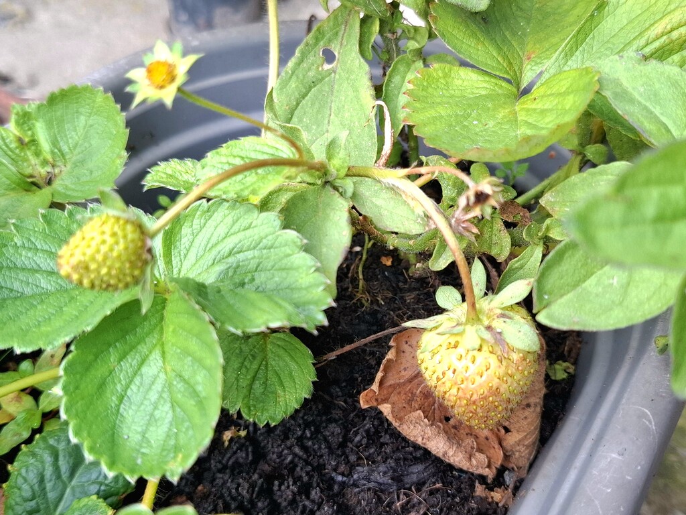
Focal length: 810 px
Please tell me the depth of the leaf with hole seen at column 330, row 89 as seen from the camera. Close to 21.8 centimetres.
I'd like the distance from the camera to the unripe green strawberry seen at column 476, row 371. It's 18.2 centimetres away.
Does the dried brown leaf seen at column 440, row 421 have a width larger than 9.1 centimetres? no
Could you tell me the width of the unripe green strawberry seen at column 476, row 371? Somewhere near 2.7 centimetres.
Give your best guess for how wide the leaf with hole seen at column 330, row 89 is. Approximately 2.7 centimetres.
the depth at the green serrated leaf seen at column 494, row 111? It's about 18.8 centimetres away.
